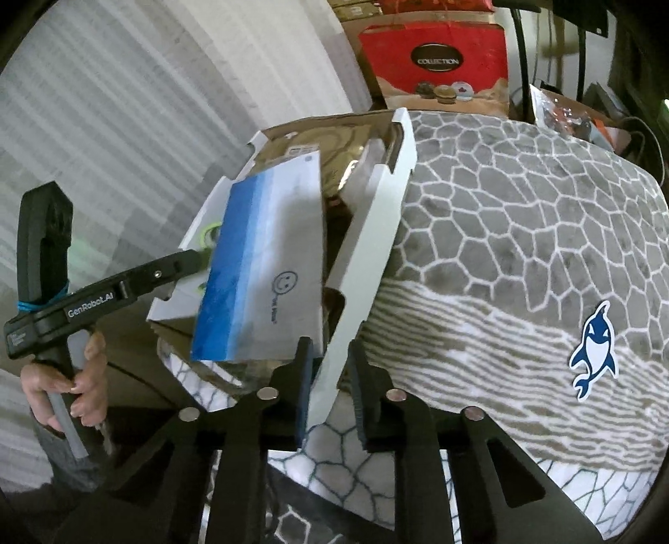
Estimate the camera's range to the blue-and-white package at (268, 268).
a: 0.348 metres b: 0.159 metres c: 0.762 metres
=> b
how far the grey patterned blanket at (523, 218) from the spot at pixel (452, 234)
a: 0.098 metres b: 0.065 metres
=> b
What depth does the camera see the spot at pixel (233, 239) at?
a: 0.185 metres b: 0.119 metres c: 0.076 metres
=> a
Judge whether the spot at pixel (528, 249) lies more than 0.3 metres away from the camera.
a: Yes b: No
=> b
I'm checking: the spot at pixel (415, 404) further than 0.04 metres from the camera?
a: Yes b: No
=> a
